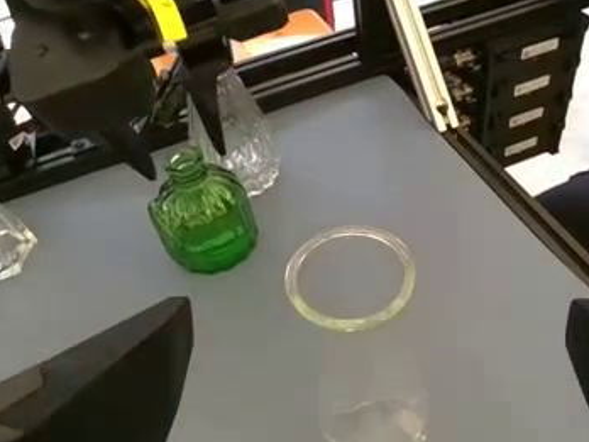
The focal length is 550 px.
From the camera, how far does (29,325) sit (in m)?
0.386

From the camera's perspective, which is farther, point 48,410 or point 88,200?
point 88,200

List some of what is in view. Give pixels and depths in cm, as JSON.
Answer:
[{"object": "squat green vase", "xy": [203, 217], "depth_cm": 36.7}]

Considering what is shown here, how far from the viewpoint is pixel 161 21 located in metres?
0.231

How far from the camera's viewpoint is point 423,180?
424mm

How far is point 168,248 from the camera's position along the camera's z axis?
1.277 feet

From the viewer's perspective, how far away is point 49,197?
482mm

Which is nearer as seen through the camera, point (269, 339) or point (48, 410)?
point (48, 410)

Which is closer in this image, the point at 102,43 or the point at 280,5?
the point at 102,43

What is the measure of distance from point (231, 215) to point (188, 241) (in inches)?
1.30

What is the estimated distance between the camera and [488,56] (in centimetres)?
55.1

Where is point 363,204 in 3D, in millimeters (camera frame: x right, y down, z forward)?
(53, -13, 416)

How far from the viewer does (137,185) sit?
0.474 meters

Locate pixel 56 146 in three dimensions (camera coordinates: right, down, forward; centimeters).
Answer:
(-21.1, -6.6, 50.1)

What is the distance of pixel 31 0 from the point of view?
0.231 metres

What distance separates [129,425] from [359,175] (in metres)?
0.370

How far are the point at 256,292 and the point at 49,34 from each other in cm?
20.3

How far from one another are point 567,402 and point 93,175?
408 mm
